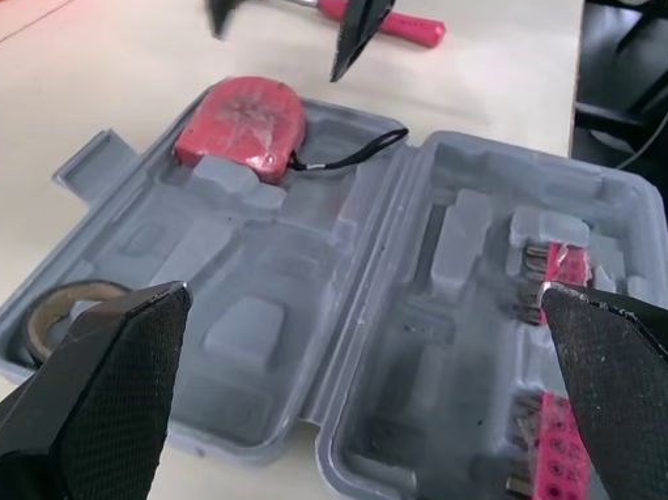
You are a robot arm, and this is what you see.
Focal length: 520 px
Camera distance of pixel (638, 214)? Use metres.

0.257 m

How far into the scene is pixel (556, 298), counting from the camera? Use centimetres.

9.9 cm

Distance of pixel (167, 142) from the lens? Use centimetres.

26.7 cm

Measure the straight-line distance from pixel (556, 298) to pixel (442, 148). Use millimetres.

187 mm

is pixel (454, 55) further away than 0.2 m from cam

Yes

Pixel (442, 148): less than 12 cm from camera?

No

